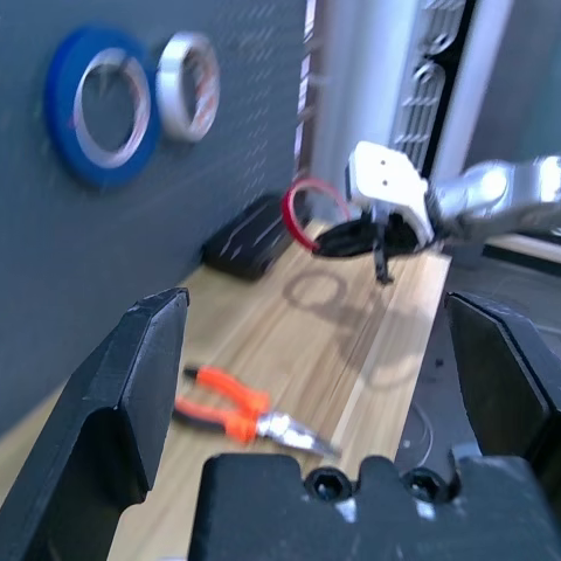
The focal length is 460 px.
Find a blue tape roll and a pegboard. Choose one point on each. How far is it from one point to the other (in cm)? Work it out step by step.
Blue tape roll: pixel (103, 168), depth ≈ 36.6 cm
Pegboard: pixel (33, 262), depth ≈ 34.4 cm
Offset across the image ≈ 8.7 cm
Depth offset = 36.6 - 34.4 = 2.2 cm
Straight-line distance = √(offset across the image² + depth offset²) = √(8.7² + 2.2²) = 9.0 cm
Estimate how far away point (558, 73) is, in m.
1.601
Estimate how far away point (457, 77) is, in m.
0.870
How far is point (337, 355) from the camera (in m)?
0.473
